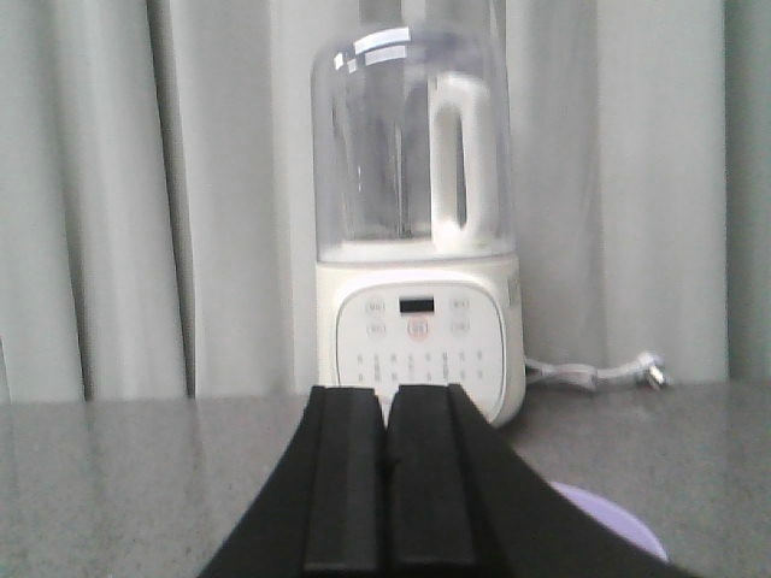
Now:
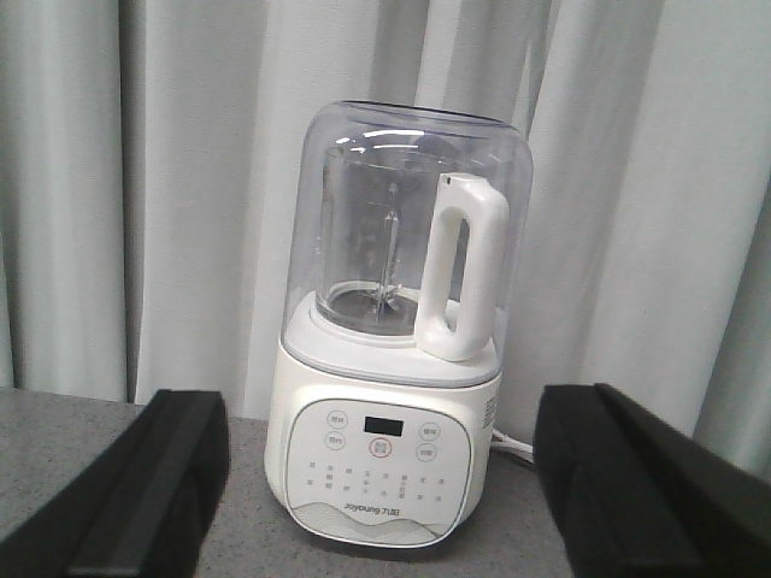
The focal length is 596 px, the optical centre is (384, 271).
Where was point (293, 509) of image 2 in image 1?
hidden
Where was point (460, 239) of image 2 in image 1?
[457, 140]
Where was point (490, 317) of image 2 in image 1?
[495, 199]
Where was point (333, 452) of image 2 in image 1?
[376, 341]
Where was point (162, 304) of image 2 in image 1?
[208, 287]
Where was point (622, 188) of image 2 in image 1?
[598, 110]
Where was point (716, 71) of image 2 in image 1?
out of view
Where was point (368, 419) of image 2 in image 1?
[401, 301]
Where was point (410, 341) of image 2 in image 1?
[429, 243]
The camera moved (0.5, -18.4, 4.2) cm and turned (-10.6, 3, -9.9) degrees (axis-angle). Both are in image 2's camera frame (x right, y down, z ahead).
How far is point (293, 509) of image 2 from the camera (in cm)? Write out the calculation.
In image 1: hidden, so can't triangulate
Estimated depth ≈ 49.5 cm
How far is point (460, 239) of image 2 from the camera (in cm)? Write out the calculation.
In image 1: (457, 140)
Lens distortion: small
Corrected for the turn = (457, 140) rotated by (10.6, -3, 9.9) degrees = (461, 33)
Parallax in y = 33 - 239 = -206 px
Pixels from centre = 33 - 271 = -238 px
Depth = (focal length * move down - pixels from centre * move ahead) / parallax = (596 * (-18.4) - (-238) * 4.2) / (-206) = (-10966.4 - (-999.6)) / (-206) = -9966.8 / (-206) = 48.4 cm
